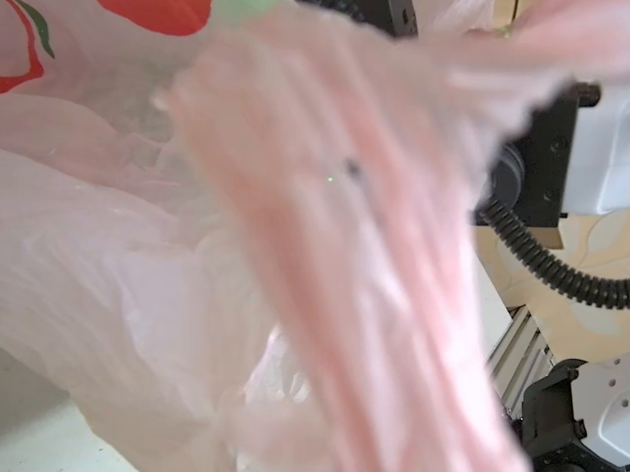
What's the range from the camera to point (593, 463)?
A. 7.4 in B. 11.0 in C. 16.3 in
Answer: B.
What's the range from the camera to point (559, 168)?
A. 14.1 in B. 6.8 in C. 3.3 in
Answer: B.
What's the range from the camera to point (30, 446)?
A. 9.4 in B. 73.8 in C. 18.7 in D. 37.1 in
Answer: A.
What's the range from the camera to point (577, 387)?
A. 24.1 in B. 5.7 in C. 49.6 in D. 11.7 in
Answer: D.
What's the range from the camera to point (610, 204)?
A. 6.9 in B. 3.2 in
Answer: A.
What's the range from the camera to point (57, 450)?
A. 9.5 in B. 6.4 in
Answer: A.
